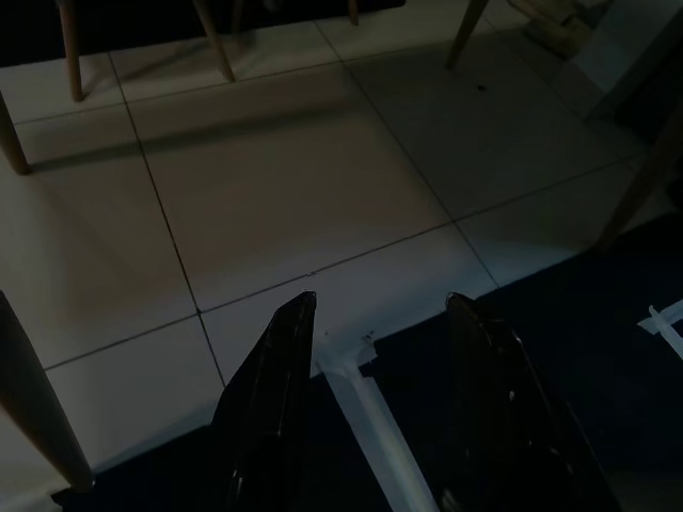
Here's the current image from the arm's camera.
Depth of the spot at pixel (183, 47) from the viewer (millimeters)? Roughly 1116 mm.
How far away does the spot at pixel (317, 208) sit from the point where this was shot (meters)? I'd estimate 0.919 m.
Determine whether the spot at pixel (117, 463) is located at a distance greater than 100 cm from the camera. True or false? false
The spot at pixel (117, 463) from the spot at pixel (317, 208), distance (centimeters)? It's about 56.6 cm.
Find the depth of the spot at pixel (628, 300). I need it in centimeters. Looks like 90.5 cm.
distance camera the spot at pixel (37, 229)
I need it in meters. Looks like 0.808 m.
